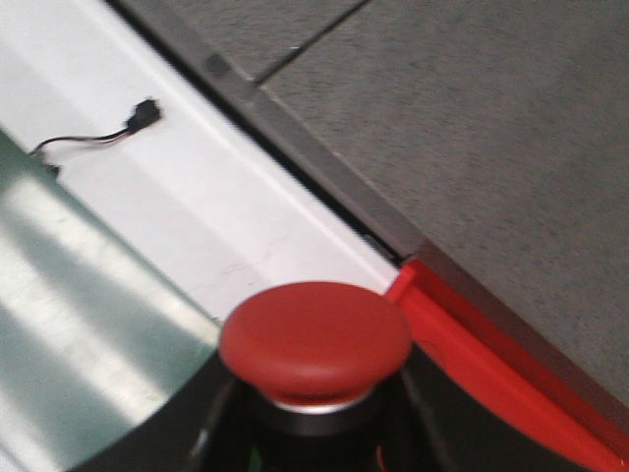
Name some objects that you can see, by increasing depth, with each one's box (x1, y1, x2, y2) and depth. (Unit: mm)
small black cable connector: [29, 98, 162, 176]; 492 mm
red plastic bin: [386, 261, 629, 472]; 504 mm

